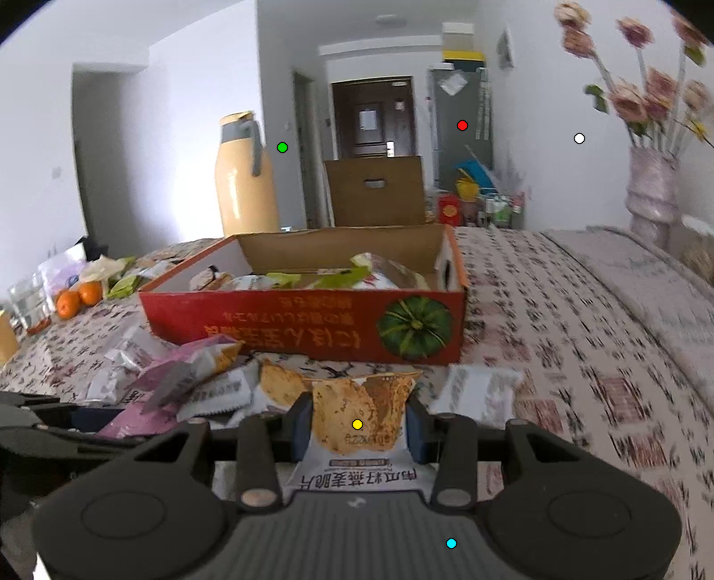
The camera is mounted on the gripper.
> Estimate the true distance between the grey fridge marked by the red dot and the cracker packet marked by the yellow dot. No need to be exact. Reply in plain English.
roughly 322 cm
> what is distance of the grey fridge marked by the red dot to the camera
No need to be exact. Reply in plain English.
257 cm from the camera.
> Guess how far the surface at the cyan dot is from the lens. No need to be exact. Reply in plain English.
It's roughly 4 cm from the lens.
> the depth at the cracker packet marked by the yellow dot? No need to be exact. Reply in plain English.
About 12 cm from the camera.
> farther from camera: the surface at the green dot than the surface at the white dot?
Yes
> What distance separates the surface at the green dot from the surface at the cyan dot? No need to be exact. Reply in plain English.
346 cm or so.
